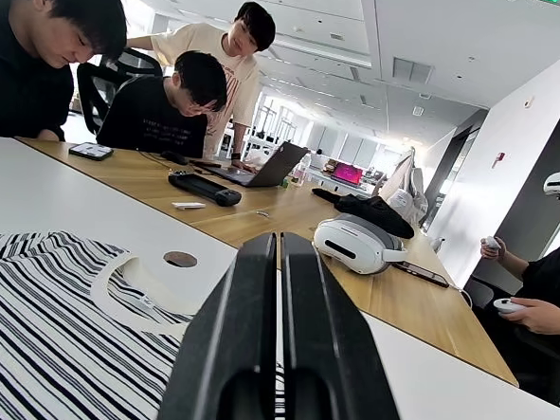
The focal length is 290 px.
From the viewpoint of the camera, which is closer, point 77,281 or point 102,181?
point 77,281

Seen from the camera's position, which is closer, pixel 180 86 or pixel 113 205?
pixel 113 205

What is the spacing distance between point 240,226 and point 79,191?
311mm

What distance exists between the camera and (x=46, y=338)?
0.755 feet

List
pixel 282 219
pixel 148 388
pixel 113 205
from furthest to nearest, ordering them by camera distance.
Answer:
1. pixel 282 219
2. pixel 113 205
3. pixel 148 388

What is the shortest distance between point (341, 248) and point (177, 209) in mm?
364

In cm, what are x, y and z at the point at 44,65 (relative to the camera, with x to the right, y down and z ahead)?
(-56.8, -34.7, 70.8)

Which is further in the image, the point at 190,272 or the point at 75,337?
the point at 190,272

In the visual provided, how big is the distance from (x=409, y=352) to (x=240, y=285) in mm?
411

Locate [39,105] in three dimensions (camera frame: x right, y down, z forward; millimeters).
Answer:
(-622, -269, 758)

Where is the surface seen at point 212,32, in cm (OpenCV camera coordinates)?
(-31.9, -84.0, 141.3)

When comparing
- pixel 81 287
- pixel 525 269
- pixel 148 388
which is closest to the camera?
pixel 148 388

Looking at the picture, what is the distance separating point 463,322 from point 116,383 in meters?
0.584

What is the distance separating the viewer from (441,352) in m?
0.410

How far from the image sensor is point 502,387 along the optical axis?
0.372m

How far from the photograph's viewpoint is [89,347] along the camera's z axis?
23.6 centimetres

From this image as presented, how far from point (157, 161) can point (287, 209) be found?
45.7cm

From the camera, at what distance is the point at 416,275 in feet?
2.368

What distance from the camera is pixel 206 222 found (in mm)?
601

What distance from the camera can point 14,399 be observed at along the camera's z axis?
179 millimetres

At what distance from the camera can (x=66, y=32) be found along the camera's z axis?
640 mm

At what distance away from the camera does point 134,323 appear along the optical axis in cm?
27.3

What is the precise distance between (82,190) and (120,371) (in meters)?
0.436
